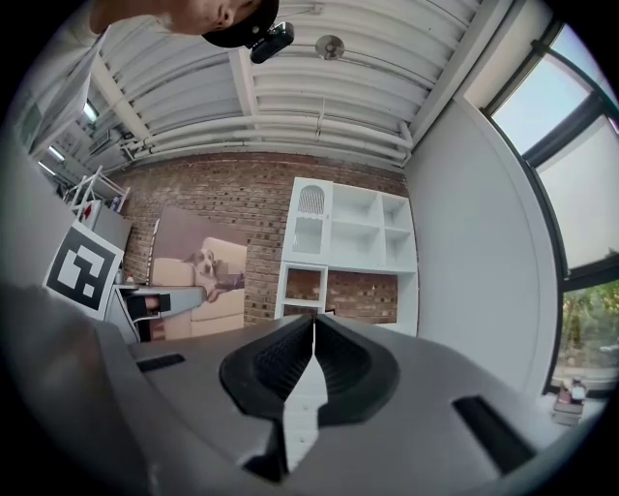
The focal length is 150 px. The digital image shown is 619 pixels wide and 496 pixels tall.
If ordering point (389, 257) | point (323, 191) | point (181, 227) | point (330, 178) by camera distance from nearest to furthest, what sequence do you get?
point (181, 227) < point (323, 191) < point (389, 257) < point (330, 178)

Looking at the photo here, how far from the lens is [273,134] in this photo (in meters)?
1.258

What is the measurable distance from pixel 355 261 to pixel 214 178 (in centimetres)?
174.8

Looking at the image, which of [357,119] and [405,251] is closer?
[405,251]

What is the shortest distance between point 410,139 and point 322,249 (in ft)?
4.861

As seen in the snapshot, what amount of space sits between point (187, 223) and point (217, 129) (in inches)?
76.57

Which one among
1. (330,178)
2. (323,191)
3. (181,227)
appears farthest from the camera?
(330,178)

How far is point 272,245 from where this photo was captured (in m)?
1.249

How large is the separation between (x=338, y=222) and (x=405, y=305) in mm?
869

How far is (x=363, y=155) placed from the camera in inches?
55.82

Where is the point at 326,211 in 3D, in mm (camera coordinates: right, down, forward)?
(104, -236, 1000)

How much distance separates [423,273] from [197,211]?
2393 millimetres

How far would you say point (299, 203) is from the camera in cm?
100.7

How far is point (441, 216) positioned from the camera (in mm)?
1021

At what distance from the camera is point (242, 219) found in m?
1.296

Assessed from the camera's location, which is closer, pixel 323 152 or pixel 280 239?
pixel 280 239

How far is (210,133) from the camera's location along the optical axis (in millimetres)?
1253

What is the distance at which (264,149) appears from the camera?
1521mm

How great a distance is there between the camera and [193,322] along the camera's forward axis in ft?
0.508

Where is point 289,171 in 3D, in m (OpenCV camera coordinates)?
(-0.236, -0.793, 1.468)

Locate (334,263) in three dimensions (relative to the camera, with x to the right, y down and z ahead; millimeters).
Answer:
(147, 114, 936)

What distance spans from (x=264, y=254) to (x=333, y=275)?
0.617m

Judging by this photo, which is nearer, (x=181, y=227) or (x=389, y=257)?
(x=181, y=227)
